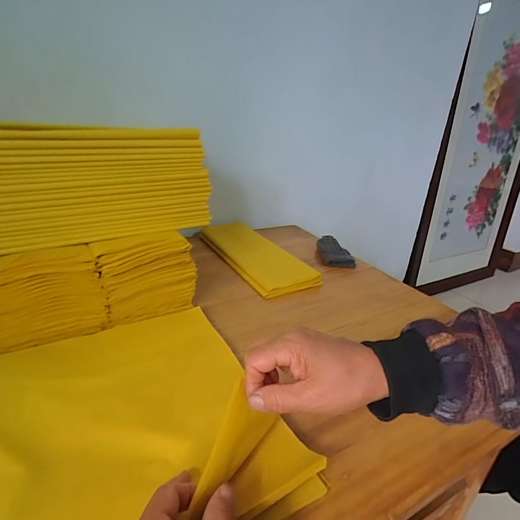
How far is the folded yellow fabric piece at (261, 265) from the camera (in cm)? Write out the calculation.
Edge pixels: (202, 227), (301, 290)
True size ~ 25.0 cm
Size in pixels = sqrt((301 - 202)**2 + (290 - 227)**2) = 117 px
Focal length ~ 330 px
Depth = focal length * true size / size in pixels = 330 * 25.0 / 117 = 70.5 cm
